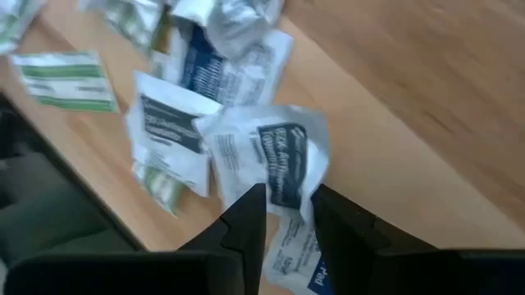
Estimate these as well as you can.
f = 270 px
Query: Sweeping across the image from its left edge, which of the white antiseptic packet located at 294,269 or the green-striped strip located at 88,70 would the gripper draw level with first?
Result: The green-striped strip
Query: Suppose the gripper picks items starting from the bottom of the frame and working up. Which of the green-striped strip located at 88,70 or the white antiseptic packet located at 294,269 does it pick first?
Result: The white antiseptic packet
Query: If a card slides sideways across the lens and the green-striped strip located at 88,70 is still visible after the white antiseptic packet located at 294,269 is hidden, which side did the card come from, left or right?
Result: Right
